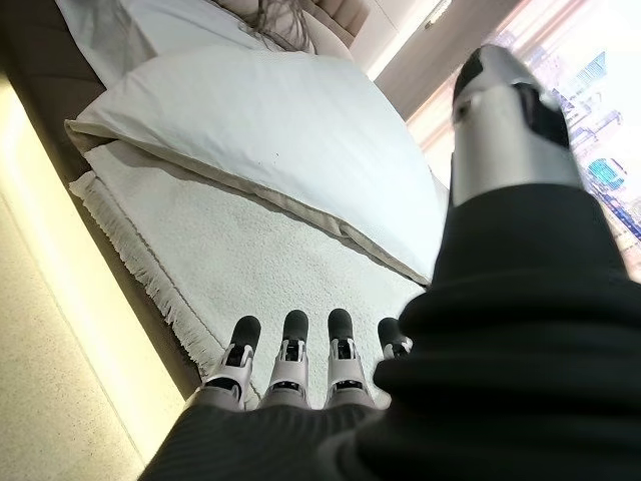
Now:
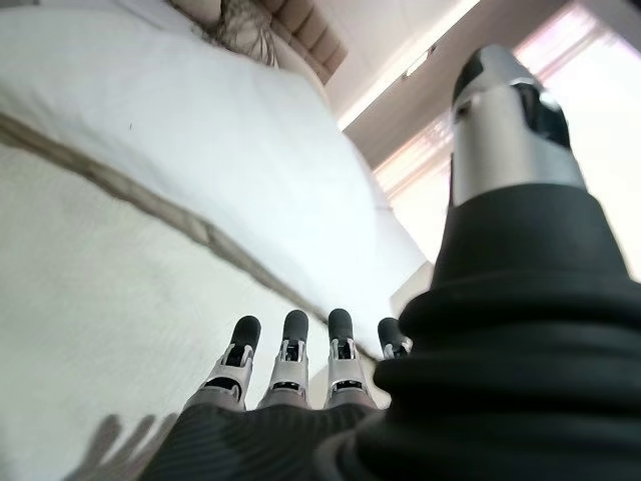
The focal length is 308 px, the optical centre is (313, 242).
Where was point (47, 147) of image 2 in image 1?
[217, 178]
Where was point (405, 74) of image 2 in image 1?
[428, 21]
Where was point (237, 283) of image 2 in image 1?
[364, 263]
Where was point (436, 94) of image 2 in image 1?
[461, 39]
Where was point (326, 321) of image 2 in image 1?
[427, 285]
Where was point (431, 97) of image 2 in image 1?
[456, 43]
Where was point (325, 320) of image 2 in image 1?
[426, 284]
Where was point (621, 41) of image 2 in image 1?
out of view
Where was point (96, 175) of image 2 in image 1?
[258, 195]
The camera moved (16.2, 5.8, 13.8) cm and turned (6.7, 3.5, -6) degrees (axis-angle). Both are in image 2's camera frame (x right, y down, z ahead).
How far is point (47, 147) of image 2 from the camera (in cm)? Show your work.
In image 1: (217, 178)
Lens distortion: small
With the camera's turn undone = (217, 178) rotated by (-6.7, -3.5, 6) degrees = (203, 203)
Shift in x = 203 - 47 = 156 px
Pixels from centre = 203 - 313 = -110 px
Depth = (focal length * move right - pixels from centre * move ahead) / shift = (308 * 16.2 - (-110) * 13.8) / 156 = (4989.6 - (-1518)) / 156 = 6507.6 / 156 = 41.7 cm
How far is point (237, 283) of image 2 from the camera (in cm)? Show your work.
In image 1: (364, 263)
Lens distortion: small
With the camera's turn undone = (364, 263) rotated by (-6.7, -3.5, 6) degrees = (341, 304)
Shift in x = 341 - 237 = 104 px
Pixels from centre = 341 - 313 = 28 px
Depth = (focal length * move right - pixels from centre * move ahead) / shift = (308 * 16.2 - 28 * 13.8) / 104 = (4989.6 - 386.4) / 104 = 4603.2 / 104 = 44.3 cm
